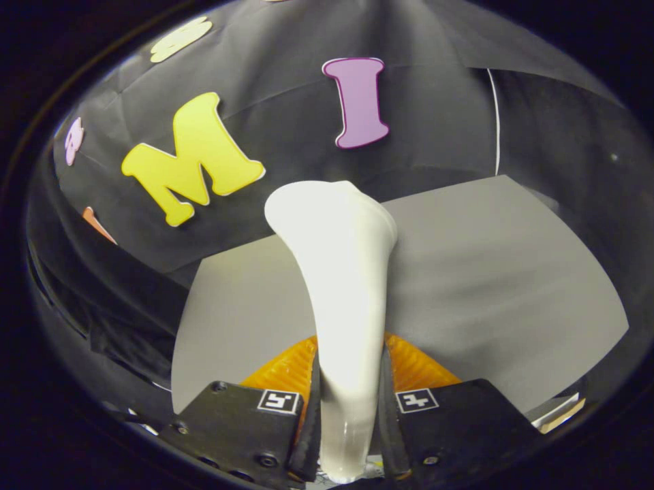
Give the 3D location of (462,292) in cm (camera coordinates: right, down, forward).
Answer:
(12.8, 5.1, 17.9)

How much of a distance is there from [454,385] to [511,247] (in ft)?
0.693

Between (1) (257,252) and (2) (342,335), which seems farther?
(1) (257,252)

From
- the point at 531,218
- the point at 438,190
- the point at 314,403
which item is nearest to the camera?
the point at 314,403

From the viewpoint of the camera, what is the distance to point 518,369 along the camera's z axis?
0.103 meters

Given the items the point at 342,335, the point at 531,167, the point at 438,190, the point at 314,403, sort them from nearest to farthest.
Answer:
the point at 314,403 < the point at 342,335 < the point at 438,190 < the point at 531,167

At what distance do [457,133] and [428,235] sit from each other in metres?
0.470

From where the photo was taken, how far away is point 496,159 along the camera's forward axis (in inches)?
18.73

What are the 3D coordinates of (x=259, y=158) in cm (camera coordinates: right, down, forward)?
(-16.8, -24.0, 48.7)

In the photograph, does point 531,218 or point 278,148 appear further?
point 278,148

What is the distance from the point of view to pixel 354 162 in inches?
22.69

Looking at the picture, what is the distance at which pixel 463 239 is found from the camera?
0.729 ft

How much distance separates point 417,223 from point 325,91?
425mm

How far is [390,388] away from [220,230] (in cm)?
65.1

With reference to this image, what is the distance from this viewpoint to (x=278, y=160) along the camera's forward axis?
50.7 cm

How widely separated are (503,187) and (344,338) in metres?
0.344

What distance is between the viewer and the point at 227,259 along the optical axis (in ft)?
1.168

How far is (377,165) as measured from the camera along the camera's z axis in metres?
0.597

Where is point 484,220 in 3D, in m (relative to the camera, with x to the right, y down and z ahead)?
(0.197, -0.039, 0.229)

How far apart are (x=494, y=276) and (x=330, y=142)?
50.4cm

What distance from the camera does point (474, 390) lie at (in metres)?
0.054

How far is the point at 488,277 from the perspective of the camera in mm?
178
